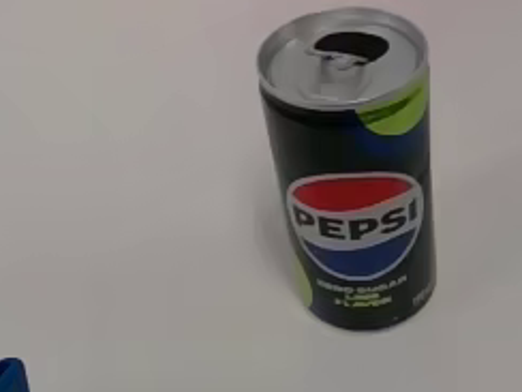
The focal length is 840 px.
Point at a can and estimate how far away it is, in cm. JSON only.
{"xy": [349, 172], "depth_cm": 25.0}
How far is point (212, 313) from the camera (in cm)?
31.2
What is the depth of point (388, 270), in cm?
28.0
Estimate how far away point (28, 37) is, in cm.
48.0
